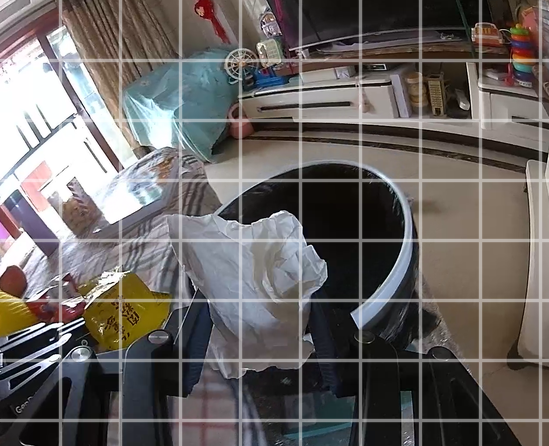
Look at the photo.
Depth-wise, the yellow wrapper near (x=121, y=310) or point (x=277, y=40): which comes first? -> The yellow wrapper near (x=121, y=310)
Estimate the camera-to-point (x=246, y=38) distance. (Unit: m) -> 1.74 m
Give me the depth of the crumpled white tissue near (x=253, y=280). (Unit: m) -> 0.10 m
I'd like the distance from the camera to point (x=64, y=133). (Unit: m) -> 2.84 m
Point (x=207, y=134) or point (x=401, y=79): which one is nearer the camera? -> Point (x=401, y=79)
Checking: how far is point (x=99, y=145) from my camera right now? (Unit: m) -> 2.20 m
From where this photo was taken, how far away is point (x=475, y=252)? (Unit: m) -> 0.62 m
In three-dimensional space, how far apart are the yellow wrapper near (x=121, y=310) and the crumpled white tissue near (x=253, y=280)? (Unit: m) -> 0.10 m
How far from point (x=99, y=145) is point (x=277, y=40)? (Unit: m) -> 1.97 m
